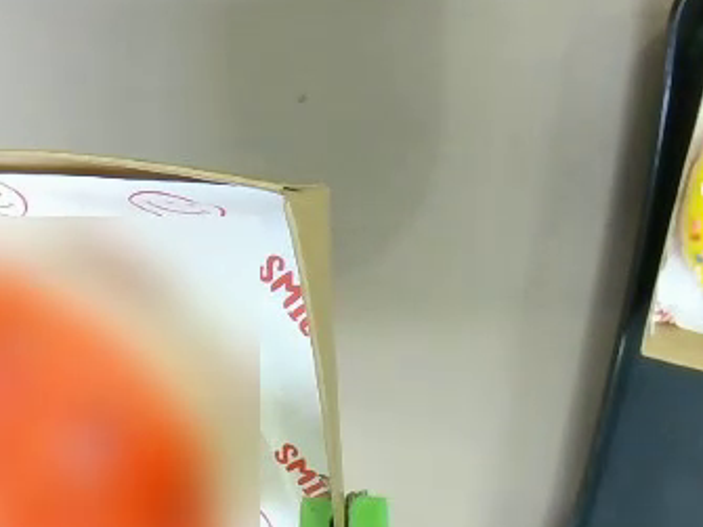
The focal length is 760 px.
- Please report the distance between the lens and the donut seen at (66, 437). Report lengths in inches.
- About 5.0 inches.
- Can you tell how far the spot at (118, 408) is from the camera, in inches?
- Somewhere near 5.0 inches.
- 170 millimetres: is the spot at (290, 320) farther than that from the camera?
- no
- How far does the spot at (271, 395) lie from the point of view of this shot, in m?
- Roughly 0.132 metres from the viewpoint.
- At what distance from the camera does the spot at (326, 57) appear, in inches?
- Maybe 12.6 inches.
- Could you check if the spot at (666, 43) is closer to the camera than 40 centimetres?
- yes
